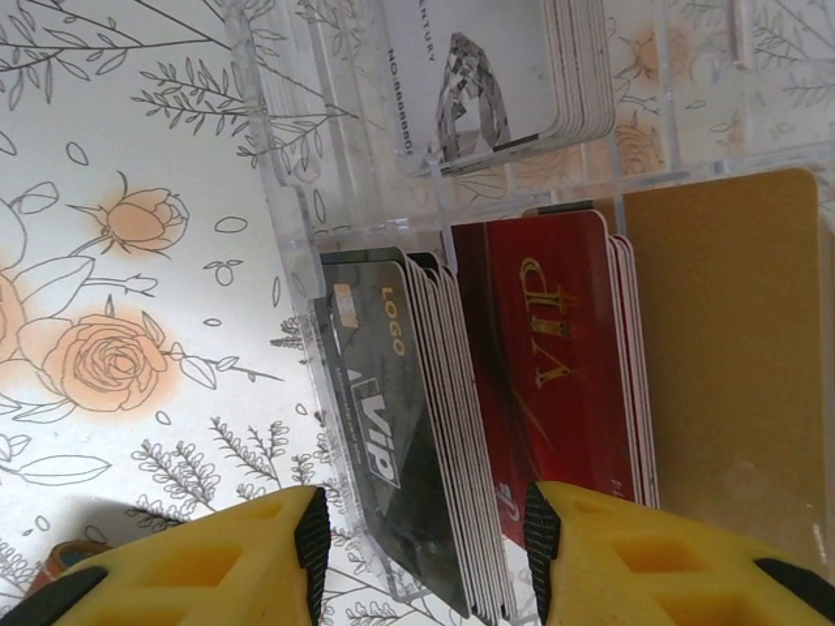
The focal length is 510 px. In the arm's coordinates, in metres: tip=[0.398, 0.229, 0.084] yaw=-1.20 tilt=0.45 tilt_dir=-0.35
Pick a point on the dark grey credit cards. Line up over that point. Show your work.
Dark grey credit cards: at (392, 419)
Where the gripper would land: (387, 450)
Error right in the picture: about 0.001 m
Error up in the picture: about 0.008 m
Picture right, in the arm's axes = (cos(yaw), sin(yaw)) = (cos(-1.20), sin(-1.20)) = (0.362, -0.932)
Picture up, in the arm's axes = (-sin(yaw), cos(yaw)) = (0.932, 0.362)
Move = error right * picture right + error up * picture up = 0.001 * (0.362, -0.932) + 0.008 * (0.932, 0.362) = (0.008, 0.002) m
Goal = tip + move = (0.398, 0.229) + (0.008, 0.002) = (0.406, 0.231) m
Length of the move = sqrt(0.008^2 + 0.002^2) = 0.008 m
Lined up before the move (within 0.02 m)? 0.008 < 0.02, so yes
